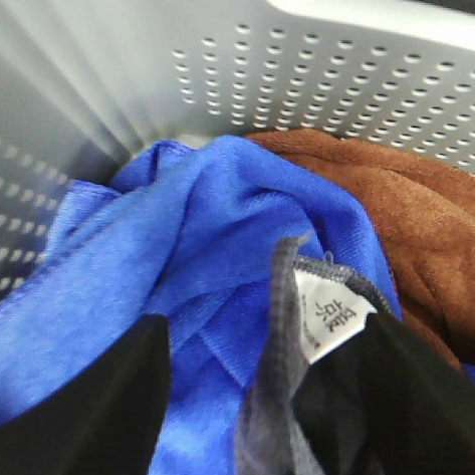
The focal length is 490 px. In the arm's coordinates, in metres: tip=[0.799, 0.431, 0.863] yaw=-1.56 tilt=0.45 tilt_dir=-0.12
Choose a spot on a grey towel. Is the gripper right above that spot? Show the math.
Grey towel: pixel (265, 383)
Spot straight below the gripper: (259, 340)
Offset right in the image ≈ 0.002 m
Offset up in the image ≈ -0.011 m
Image right, in the arm's axes = (cos(yaw), sin(yaw)) = (cos(-1.56), sin(-1.56)) = (0.011, -1.000)
Image up, in the arm's axes = (-sin(yaw), cos(yaw)) = (1.000, 0.011)
Move = offset right * image right + offset up * image up = 0.002 * (0.011, -1.000) + (-0.011) * (1.000, 0.011) = (-0.011, -0.002) m
Target = tip + move = (0.799, 0.431) + (-0.011, -0.002) = (0.788, 0.429) m
Length of the move = sqrt((-0.011)^2 + (-0.002)^2) = 0.011 m
Lined up (within 0.02 m)? 0.011 < 0.02, so yes
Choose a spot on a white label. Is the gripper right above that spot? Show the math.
White label: pixel (329, 315)
Spot straight below the gripper: (259, 340)
Offset right in the image ≈ 0.022 m
Offset up in the image ≈ 0.005 m
Image right, in the arm's axes = (cos(yaw), sin(yaw)) = (cos(-1.56), sin(-1.56)) = (0.011, -1.000)
Image up, in the arm's axes = (-sin(yaw), cos(yaw)) = (1.000, 0.011)
Move = offset right * image right + offset up * image up = 0.022 * (0.011, -1.000) + 0.005 * (1.000, 0.011) = (0.005, -0.022) m
Target = tip + move = (0.799, 0.431) + (0.005, -0.022) = (0.804, 0.409) m
Length of the move = sqrt(0.005^2 + (-0.022)^2) = 0.023 m
Lined up (within 0.02 m)? 0.023 >= 0.02, so no
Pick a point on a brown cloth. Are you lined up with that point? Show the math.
Brown cloth: pixel (426, 222)
Spot straight below the gripper: (259, 340)
Offset right in the image ≈ 0.078 m
Offset up in the image ≈ 0.039 m
Image right, in the arm's axes = (cos(yaw), sin(yaw)) = (cos(-1.56), sin(-1.56)) = (0.011, -1.000)
Image up, in the arm's axes = (-sin(yaw), cos(yaw)) = (1.000, 0.011)
Move = offset right * image right + offset up * image up = 0.078 * (0.011, -1.000) + 0.039 * (1.000, 0.011) = (0.040, -0.078) m
Target = tip + move = (0.799, 0.431) + (0.040, -0.078) = (0.839, 0.353) m
Length of the move = sqrt(0.040^2 + (-0.078)^2) = 0.088 m
Lined up (within 0.02 m)? 0.088 >= 0.02, so no
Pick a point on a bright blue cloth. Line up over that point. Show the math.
Bright blue cloth: pixel (175, 251)
Spot straight below the gripper: (259, 340)
Offset right in the image ≈ -0.027 m
Offset up in the image ≈ 0.023 m
Image right, in the arm's axes = (cos(yaw), sin(yaw)) = (cos(-1.56), sin(-1.56)) = (0.011, -1.000)
Image up, in the arm's axes = (-sin(yaw), cos(yaw)) = (1.000, 0.011)
Move = offset right * image right + offset up * image up = -0.027 * (0.011, -1.000) + 0.023 * (1.000, 0.011) = (0.023, 0.027) m
Target = tip + move = (0.799, 0.431) + (0.023, 0.027) = (0.822, 0.458) m
Length of the move = sqrt(0.023^2 + 0.027^2) = 0.035 m
Lined up before the move (within 0.02 m)? 0.035 >= 0.02, so no
